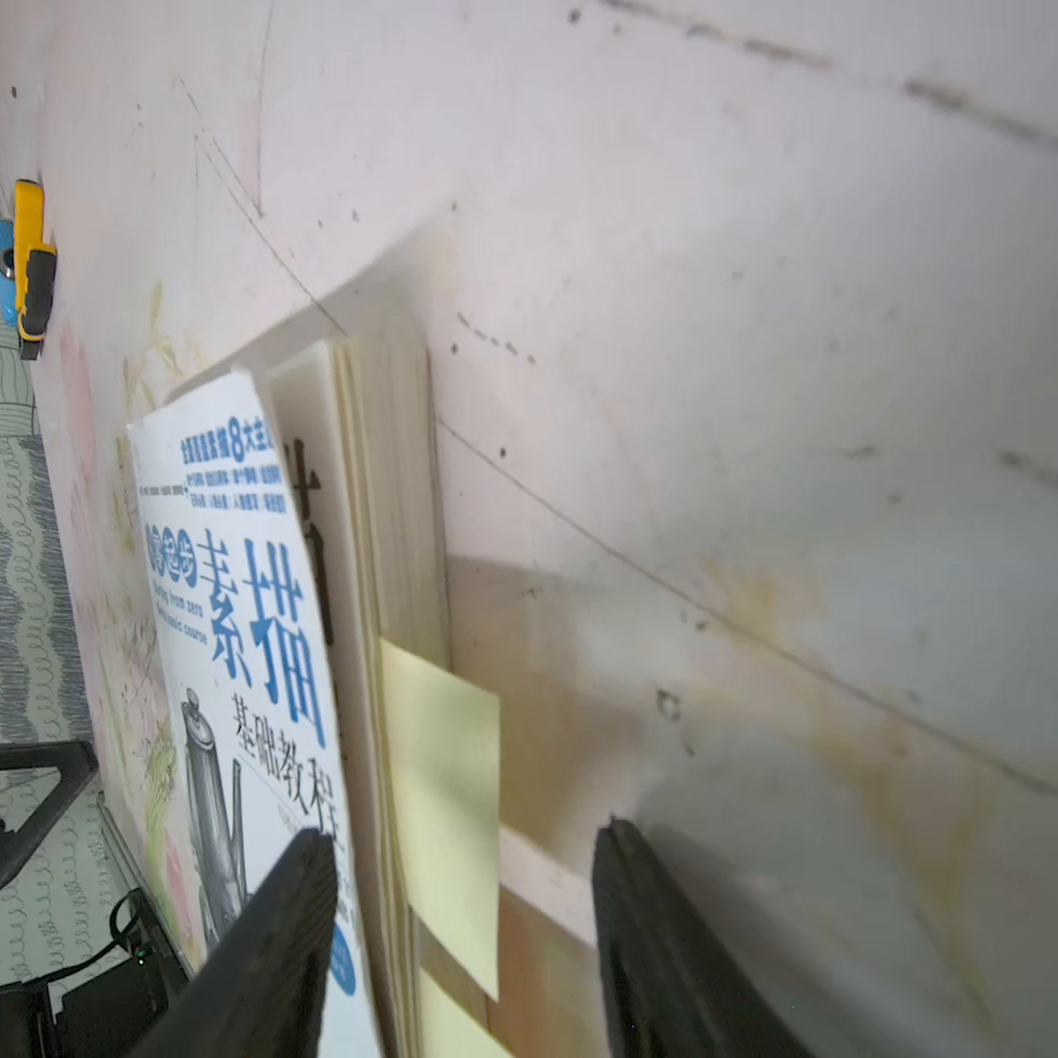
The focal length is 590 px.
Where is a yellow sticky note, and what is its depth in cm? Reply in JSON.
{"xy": [440, 714], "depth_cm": 10.2}
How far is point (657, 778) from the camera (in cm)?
9.3
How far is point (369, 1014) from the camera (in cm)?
12.6
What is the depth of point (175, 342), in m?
0.24
